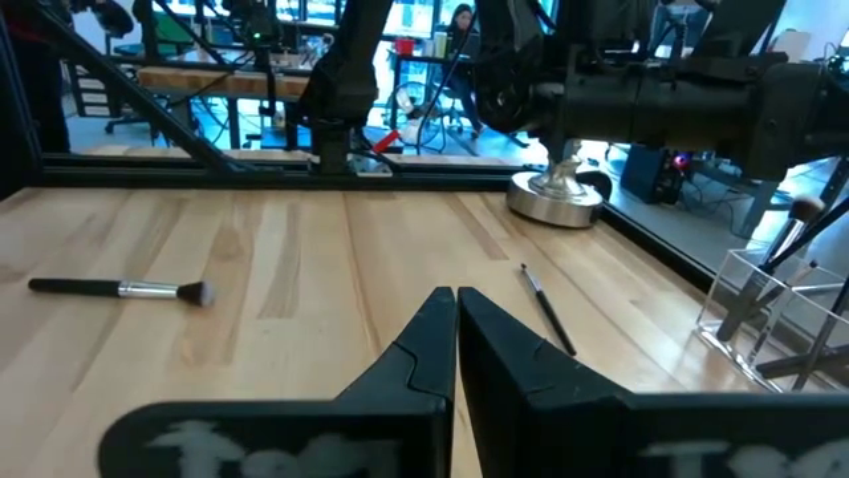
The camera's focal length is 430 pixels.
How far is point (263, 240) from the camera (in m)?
0.450
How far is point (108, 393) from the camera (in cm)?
25.9
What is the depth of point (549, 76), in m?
0.322
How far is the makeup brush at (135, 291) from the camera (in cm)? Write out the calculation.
Actual span ≈ 14.1 cm
Edges: (31, 289), (214, 294)
Apparent span = √((214 - 31)² + (294 - 289)²) = 183 px
Depth = focal length · actual span / apparent span = 430 · 14.1 / 183 = 33.1 cm
